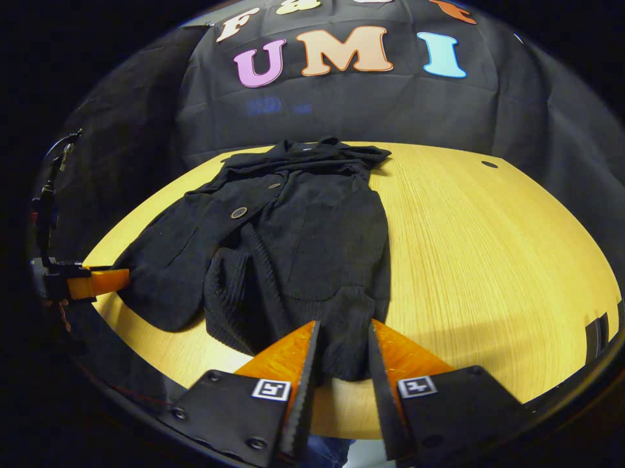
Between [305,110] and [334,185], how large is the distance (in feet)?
2.07

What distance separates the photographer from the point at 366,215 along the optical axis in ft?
0.81

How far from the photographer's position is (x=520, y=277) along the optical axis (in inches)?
5.54

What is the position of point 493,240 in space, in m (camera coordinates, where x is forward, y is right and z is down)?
(0.194, 0.219, 0.003)

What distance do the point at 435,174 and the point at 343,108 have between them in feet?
1.78

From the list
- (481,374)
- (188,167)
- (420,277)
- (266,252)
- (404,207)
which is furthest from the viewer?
(188,167)

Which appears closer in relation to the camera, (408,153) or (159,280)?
(159,280)

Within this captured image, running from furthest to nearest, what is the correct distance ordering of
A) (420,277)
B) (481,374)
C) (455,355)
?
(420,277)
(455,355)
(481,374)

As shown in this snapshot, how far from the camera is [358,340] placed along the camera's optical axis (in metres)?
0.12

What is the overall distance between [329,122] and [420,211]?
0.68 meters

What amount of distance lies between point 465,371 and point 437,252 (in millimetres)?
161

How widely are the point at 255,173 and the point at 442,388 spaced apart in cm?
45.9

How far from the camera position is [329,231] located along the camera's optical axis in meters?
0.23

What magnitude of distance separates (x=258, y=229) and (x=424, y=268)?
190mm

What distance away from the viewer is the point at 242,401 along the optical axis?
0.173 feet

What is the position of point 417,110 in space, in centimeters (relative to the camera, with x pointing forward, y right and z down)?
(60.1, 36.1, -53.7)

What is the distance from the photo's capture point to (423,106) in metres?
0.58

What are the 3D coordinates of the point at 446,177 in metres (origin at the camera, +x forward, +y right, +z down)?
(0.358, 0.263, -0.139)

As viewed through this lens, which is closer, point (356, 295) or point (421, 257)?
point (356, 295)

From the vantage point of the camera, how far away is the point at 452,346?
0.11m

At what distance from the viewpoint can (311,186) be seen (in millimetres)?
340

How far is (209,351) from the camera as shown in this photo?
0.14 meters

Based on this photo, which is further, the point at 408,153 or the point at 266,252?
the point at 408,153
